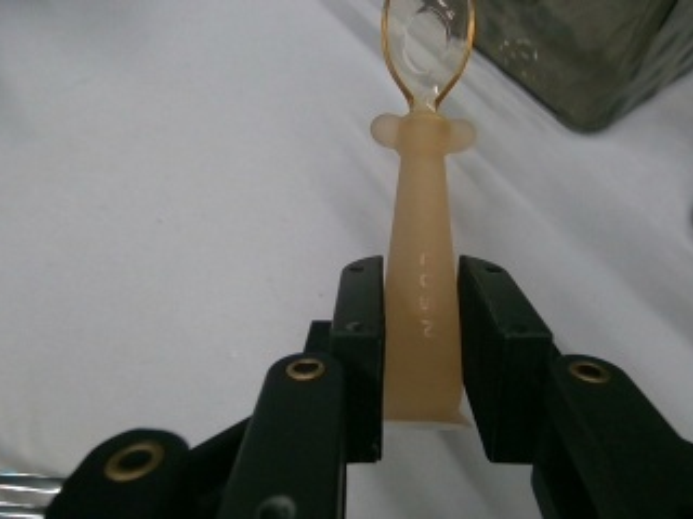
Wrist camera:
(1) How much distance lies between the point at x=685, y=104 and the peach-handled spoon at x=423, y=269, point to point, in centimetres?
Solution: approx. 14.0 centimetres
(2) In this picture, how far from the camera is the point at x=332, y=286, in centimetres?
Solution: approx. 14.3 centimetres
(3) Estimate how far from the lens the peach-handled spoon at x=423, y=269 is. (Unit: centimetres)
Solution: approx. 8.6 centimetres
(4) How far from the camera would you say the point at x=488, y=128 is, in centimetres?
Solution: approx. 16.2 centimetres
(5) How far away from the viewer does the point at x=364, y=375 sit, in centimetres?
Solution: approx. 7.1 centimetres
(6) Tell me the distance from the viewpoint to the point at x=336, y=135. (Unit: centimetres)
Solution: approx. 16.9 centimetres
